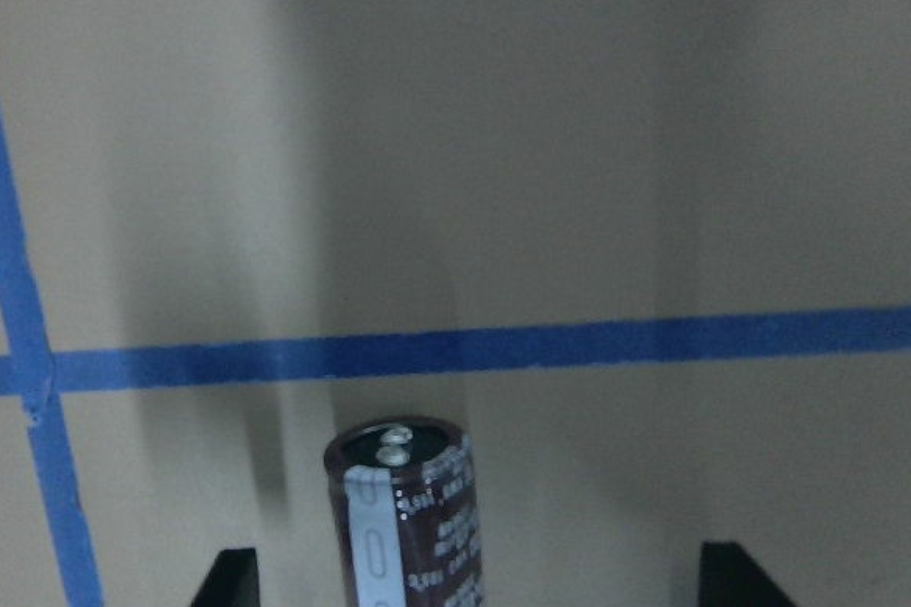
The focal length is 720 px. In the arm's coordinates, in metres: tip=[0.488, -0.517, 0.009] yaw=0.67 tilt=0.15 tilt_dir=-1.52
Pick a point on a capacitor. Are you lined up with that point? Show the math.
Capacitor: at (400, 472)
Going straight down, the gripper lands at: (472, 561)
Error right in the image: about -0.013 m
Error up in the image: about 0.031 m
Image right, in the arm's axes = (cos(yaw), sin(yaw)) = (cos(0.67), sin(0.67)) = (0.784, 0.621)
Image up, in the arm's axes = (-sin(yaw), cos(yaw)) = (-0.621, 0.784)
Move = error right * image right + error up * image up = -0.013 * (0.784, 0.621) + 0.031 * (-0.621, 0.784) = (-0.029, 0.016) m
New position = tip + move = (0.488, -0.517) + (-0.029, 0.016) = (0.459, -0.501) m
Length of the move = sqrt((-0.029)^2 + 0.016^2) = 0.033 m
Lined up (within 0.02 m)? 0.033 >= 0.02, so no
